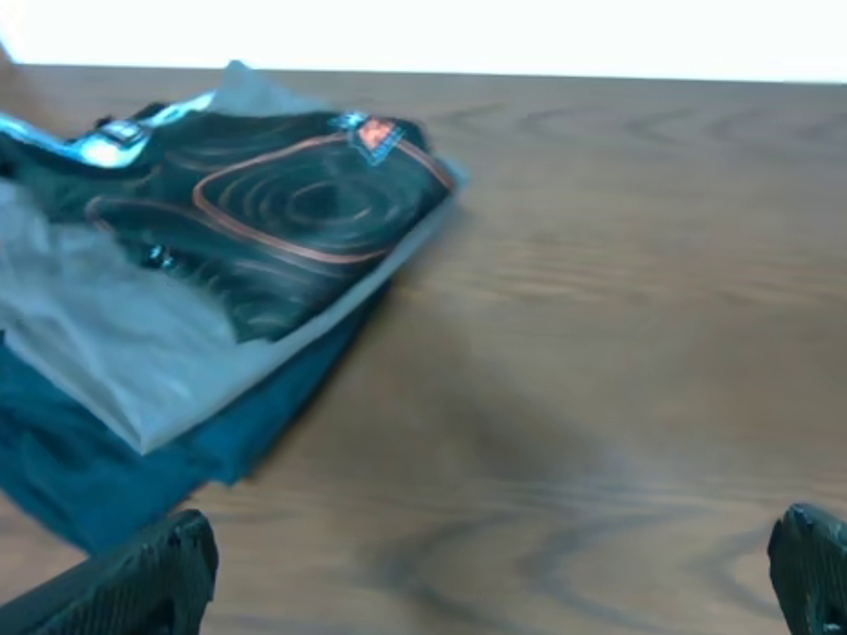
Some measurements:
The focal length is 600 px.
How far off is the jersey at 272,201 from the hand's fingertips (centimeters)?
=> 33.2
